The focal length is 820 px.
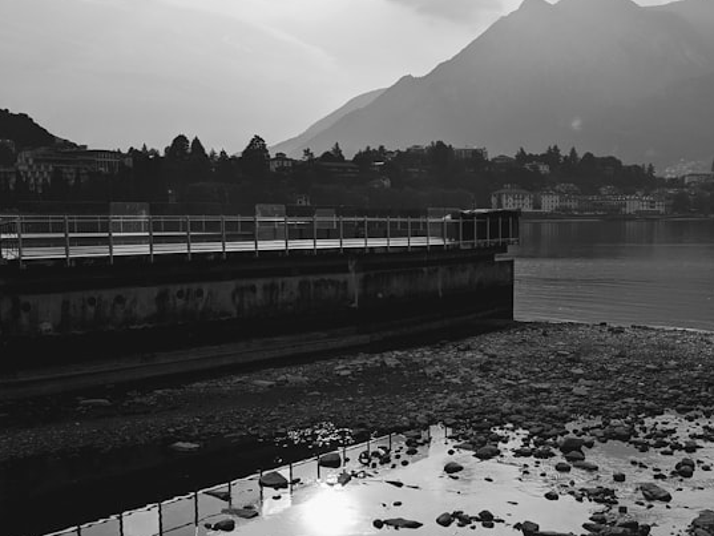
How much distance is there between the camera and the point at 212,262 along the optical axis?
3439cm

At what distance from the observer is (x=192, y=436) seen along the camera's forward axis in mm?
23726

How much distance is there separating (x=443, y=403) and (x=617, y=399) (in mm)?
5983

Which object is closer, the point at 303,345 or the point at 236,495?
the point at 236,495

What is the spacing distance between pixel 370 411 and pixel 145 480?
27.2 feet

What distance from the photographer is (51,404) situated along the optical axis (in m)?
27.6

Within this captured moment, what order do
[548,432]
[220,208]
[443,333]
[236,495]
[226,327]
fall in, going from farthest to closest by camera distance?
[220,208]
[443,333]
[226,327]
[548,432]
[236,495]

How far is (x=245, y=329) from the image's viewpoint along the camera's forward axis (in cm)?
3538

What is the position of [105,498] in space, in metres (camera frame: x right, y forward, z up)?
(-5.59, 19.09, -5.22)

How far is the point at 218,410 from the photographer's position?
26.7 m

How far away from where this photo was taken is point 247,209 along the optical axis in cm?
6356

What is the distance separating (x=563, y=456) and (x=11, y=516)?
12.7 metres

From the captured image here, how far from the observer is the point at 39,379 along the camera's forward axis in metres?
29.3

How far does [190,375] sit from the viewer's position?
105ft

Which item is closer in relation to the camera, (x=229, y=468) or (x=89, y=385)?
(x=229, y=468)

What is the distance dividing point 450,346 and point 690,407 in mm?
15049

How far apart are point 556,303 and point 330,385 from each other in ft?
114

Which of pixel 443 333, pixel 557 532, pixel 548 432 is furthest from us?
pixel 443 333

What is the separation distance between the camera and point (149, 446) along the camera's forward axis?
23.0 metres

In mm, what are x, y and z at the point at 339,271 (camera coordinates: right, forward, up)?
(-733, 39581, -253)

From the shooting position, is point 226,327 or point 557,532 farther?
point 226,327

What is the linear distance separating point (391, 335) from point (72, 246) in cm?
1539

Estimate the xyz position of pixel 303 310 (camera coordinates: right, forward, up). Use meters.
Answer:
(-2.32, 37.87, -1.99)
